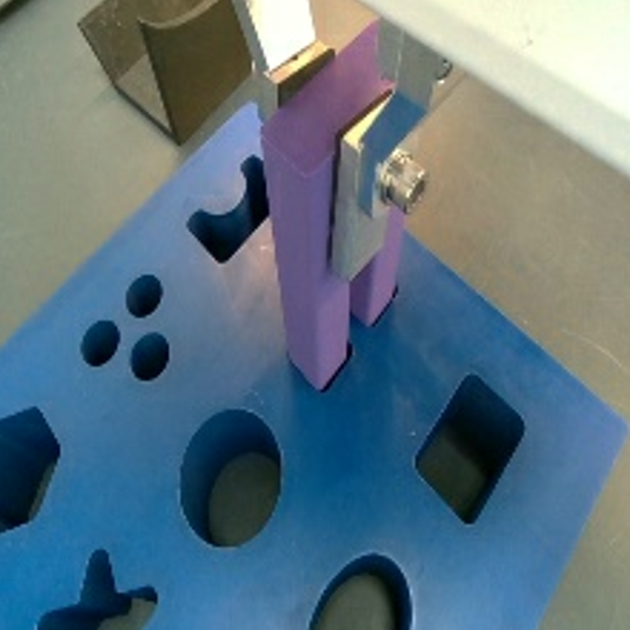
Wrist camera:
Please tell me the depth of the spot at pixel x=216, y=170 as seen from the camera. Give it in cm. 24.8
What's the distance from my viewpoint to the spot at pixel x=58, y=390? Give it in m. 0.200
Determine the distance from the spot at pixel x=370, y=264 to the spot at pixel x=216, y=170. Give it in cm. 11.2
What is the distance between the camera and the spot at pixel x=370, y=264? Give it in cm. 18.0
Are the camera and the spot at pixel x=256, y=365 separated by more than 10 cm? yep
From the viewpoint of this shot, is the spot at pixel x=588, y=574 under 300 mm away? yep
